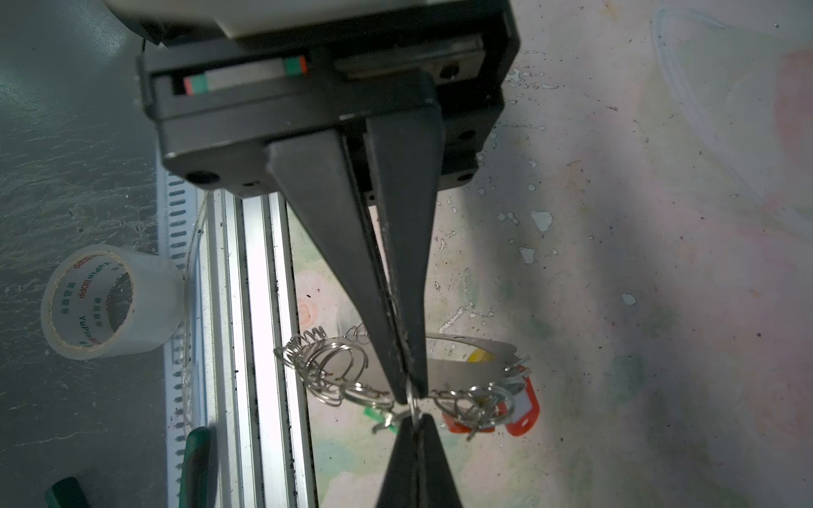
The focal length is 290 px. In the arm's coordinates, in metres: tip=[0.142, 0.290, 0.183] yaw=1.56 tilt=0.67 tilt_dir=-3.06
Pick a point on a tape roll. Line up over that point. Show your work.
Tape roll: pixel (74, 314)
Going straight down, the gripper lands at: (424, 364)
Gap right in the picture: about -0.317 m
Gap up in the picture: about 0.044 m
Picture right, in the arm's axes = (cos(yaw), sin(yaw)) = (cos(1.56), sin(1.56)) = (0.011, 1.000)
Picture up, in the arm's axes = (-sin(yaw), cos(yaw)) = (-1.000, 0.011)
Move = gap right * picture right + gap up * picture up = -0.317 * (0.011, 1.000) + 0.044 * (-1.000, 0.011) = (-0.047, -0.317) m
Target = tip + move = (0.142, 0.290) + (-0.047, -0.317) = (0.095, -0.027) m
Distance to move = sqrt((-0.047)^2 + (-0.317)^2) = 0.320 m
Lined up before the move (within 0.02 m)? 0.320 >= 0.02, so no
